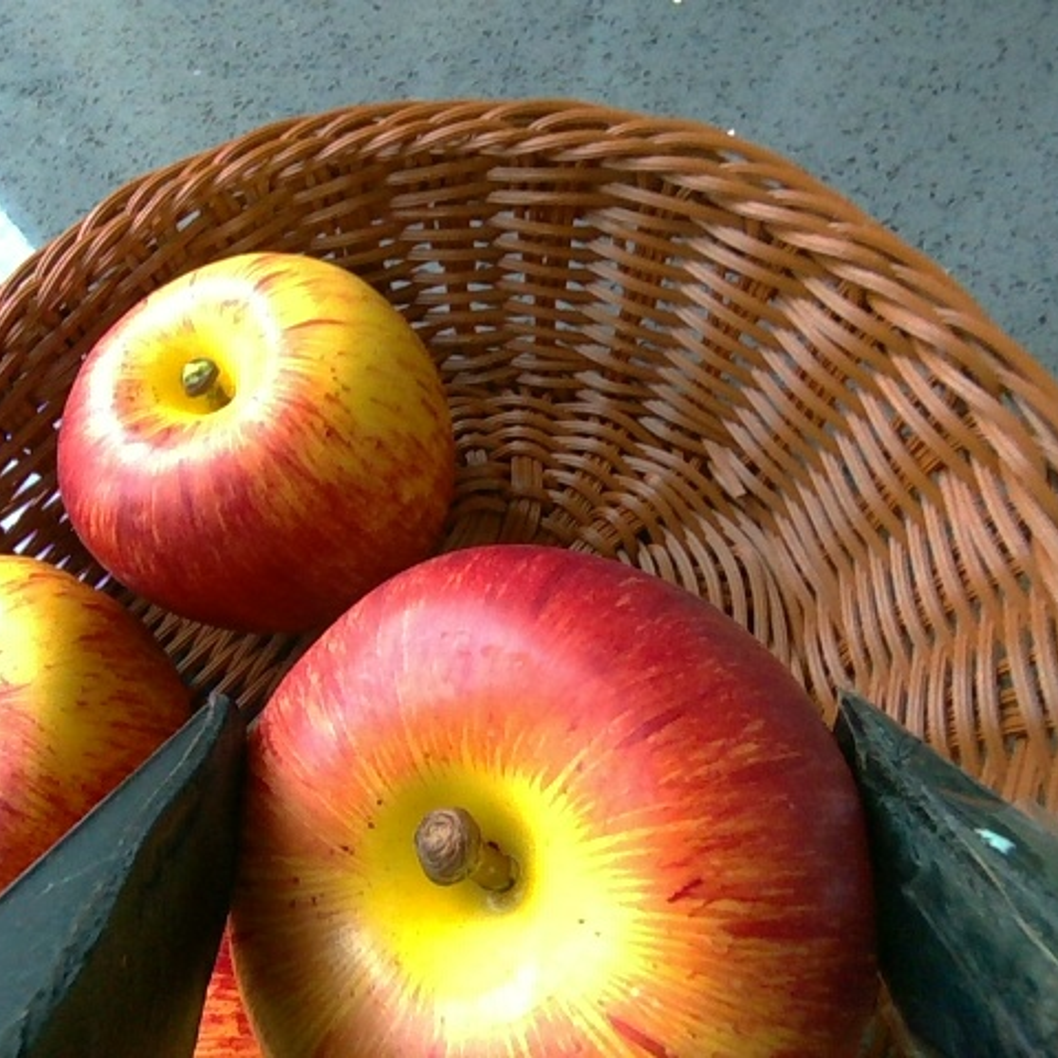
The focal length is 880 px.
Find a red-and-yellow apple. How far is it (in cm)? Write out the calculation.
Location: (552, 814)
Edges: (247, 802), (858, 802)
Apparent size = 858 − 247 = 611 px
Physical size ≈ 6.0 cm
Depth = focal length × physical size ÷ apparent size = 880 × 6.0 ÷ 611 = 8.6 cm
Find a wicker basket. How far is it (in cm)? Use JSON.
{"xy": [783, 400], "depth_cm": 19.1}
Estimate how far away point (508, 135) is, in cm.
18.6
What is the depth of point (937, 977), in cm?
7.8
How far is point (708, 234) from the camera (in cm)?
18.6
